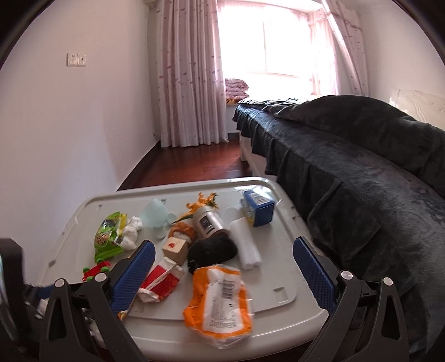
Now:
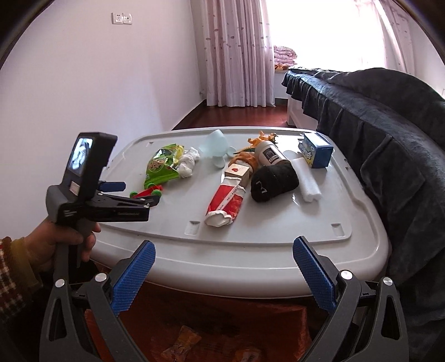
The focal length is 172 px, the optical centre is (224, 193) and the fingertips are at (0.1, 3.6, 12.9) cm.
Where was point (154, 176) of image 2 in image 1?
[101, 251]
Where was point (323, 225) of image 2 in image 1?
[265, 292]
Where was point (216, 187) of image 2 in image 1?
[153, 267]
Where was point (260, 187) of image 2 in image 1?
[194, 264]
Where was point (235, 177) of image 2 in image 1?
[171, 254]
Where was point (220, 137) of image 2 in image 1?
[159, 207]
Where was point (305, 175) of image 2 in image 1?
[245, 240]
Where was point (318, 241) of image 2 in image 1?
[259, 311]
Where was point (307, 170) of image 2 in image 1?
[247, 232]
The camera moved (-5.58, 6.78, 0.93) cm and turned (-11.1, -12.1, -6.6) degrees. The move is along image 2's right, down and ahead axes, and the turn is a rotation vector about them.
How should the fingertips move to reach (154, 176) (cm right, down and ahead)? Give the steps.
In image 1: (101, 251)
Lens distortion: too large to triangulate
Depth by eye ≈ 33.0 cm
Right of the camera ≈ -14.4 cm
Down from the camera ≈ -3.4 cm
Offset = (right, down, depth) − fingertips = (-14.4, -3.4, 33.0) − (0.1, 3.6, 12.9) = (-14.5, -7.0, 20.1) cm
Between the fingers? no
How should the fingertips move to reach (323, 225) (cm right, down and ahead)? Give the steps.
In image 1: (265, 292)
Lens distortion: too large to triangulate
Depth by eye ≈ 22.8 cm
Right of the camera ≈ 15.3 cm
Down from the camera ≈ 4.9 cm
Offset = (right, down, depth) − fingertips = (15.3, 4.9, 22.8) − (0.1, 3.6, 12.9) = (15.2, 1.3, 9.9) cm
Between the fingers? no
